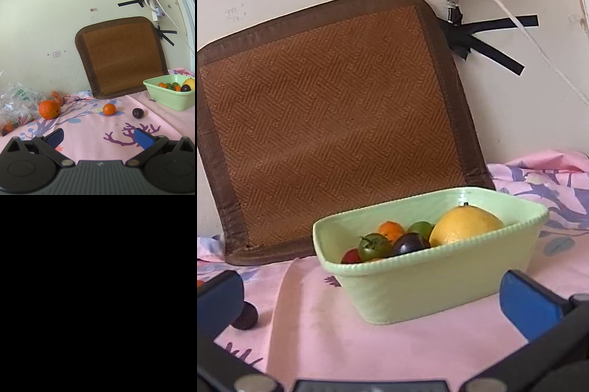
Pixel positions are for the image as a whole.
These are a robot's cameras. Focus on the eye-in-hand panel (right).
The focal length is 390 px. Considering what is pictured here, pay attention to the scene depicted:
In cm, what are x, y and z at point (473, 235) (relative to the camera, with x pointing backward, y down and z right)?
(-27.2, 2.8, 5.7)

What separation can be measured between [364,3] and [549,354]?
1.756ft

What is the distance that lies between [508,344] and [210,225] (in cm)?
48.4

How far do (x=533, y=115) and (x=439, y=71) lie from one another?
176mm

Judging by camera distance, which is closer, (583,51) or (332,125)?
(332,125)

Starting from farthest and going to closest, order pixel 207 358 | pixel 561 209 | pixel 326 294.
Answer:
pixel 561 209 > pixel 326 294 > pixel 207 358

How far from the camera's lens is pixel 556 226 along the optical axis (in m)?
0.380

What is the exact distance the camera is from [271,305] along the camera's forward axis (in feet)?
1.049

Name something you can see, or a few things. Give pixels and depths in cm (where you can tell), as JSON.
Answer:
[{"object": "basket", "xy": [394, 288], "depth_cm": 24.9}, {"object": "dark plum", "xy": [247, 317]}]

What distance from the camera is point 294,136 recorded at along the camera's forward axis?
0.527m

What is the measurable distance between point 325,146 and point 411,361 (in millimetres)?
369

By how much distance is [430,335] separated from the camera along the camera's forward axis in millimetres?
241

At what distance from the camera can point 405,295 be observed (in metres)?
0.254

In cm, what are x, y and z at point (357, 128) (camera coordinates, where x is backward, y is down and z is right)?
(-53.1, -9.2, -4.9)

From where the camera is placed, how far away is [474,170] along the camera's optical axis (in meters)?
0.560

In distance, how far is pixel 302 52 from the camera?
1.653 ft

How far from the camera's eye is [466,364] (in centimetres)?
20.5

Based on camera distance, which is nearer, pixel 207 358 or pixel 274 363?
pixel 207 358
